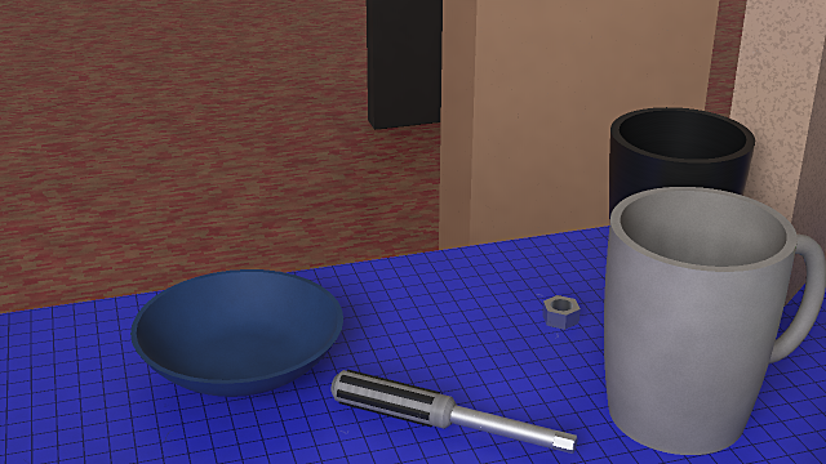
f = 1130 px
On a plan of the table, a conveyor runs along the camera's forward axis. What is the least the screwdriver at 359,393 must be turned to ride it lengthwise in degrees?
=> 68
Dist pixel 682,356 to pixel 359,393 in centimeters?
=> 16
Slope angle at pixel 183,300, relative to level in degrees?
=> 56
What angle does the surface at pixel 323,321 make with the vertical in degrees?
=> 38
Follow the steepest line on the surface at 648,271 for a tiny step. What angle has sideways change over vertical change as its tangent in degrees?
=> 0
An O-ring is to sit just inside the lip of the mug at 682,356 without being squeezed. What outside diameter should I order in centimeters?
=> 8
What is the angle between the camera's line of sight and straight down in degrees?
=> 62
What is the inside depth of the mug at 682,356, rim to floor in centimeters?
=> 10
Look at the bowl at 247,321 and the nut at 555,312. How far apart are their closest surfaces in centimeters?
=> 12
